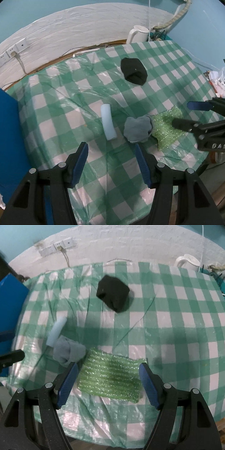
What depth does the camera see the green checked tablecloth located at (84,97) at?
~0.220 m
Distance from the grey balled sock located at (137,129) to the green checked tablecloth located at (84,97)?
~0.129 m
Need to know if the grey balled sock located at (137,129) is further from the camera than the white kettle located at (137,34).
No
